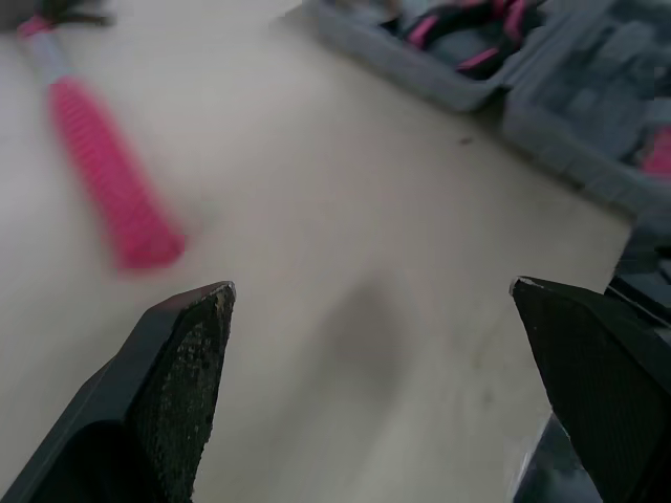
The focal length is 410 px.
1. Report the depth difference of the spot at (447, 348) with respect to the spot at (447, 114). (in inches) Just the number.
-2.5
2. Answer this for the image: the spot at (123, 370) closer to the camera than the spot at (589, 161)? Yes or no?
yes
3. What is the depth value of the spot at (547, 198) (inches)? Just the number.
7.3
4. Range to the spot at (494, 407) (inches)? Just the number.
5.3
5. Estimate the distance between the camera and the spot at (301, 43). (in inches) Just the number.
8.4
